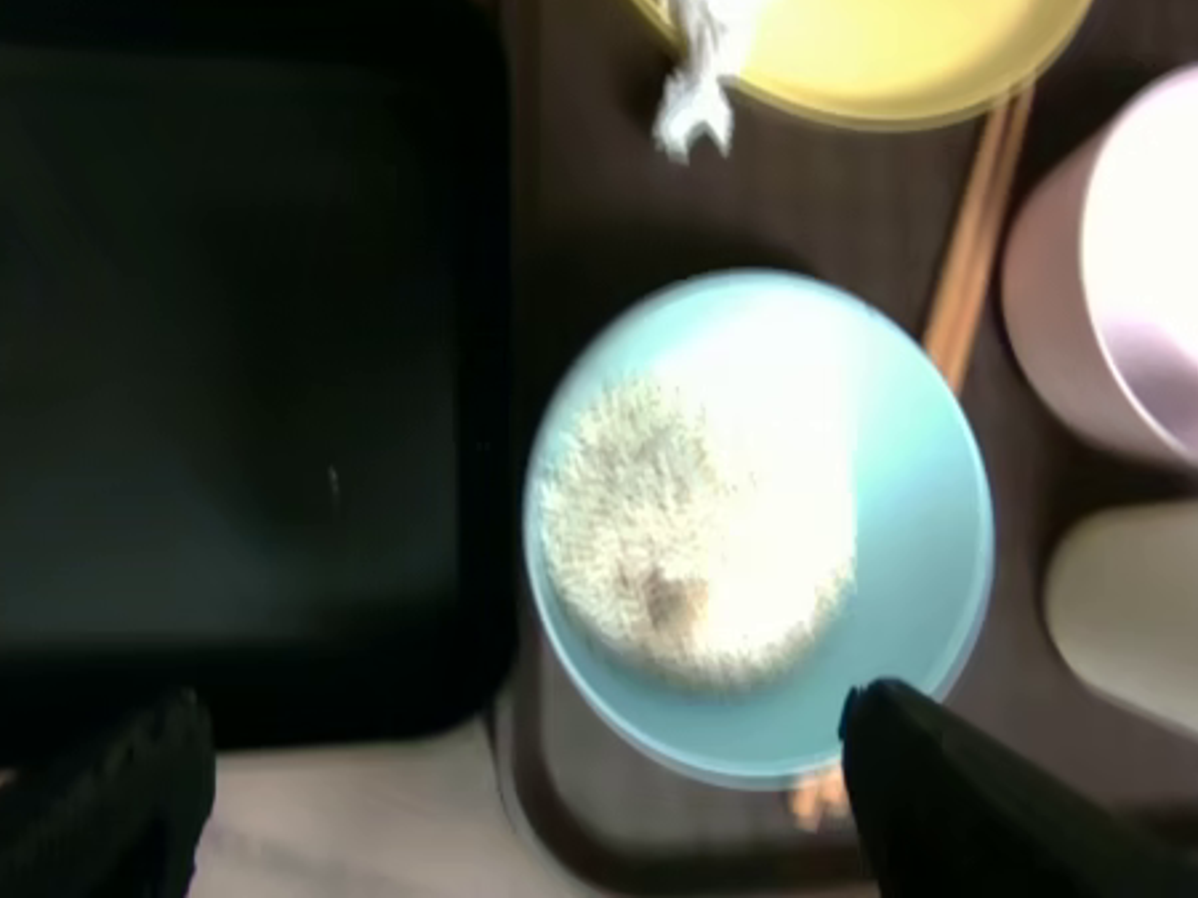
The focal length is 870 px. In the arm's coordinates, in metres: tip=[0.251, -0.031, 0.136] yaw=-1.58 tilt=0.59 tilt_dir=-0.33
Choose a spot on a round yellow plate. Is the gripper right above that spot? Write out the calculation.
Round yellow plate: at (917, 22)
Spot straight below the gripper: (409, 596)
Offset right in the picture ≈ 0.158 m
Offset up in the picture ≈ 0.181 m
Picture right, in the arm's axes = (cos(yaw), sin(yaw)) = (cos(-1.58), sin(-1.58)) = (-0.009, -1.000)
Picture up, in the arm's axes = (-sin(yaw), cos(yaw)) = (1.000, -0.009)
Move = offset right × picture right + offset up × picture up = 0.158 × (-0.009, -1.000) + 0.181 × (1.000, -0.009) = (0.180, -0.160) m
Target = tip + move = (0.251, -0.031) + (0.180, -0.160) = (0.431, -0.191) m
Length of the move = √(0.180² + (-0.160)²) = 0.241 m
Lined up (within 0.02 m)? 0.241 ≥ 0.02, so no
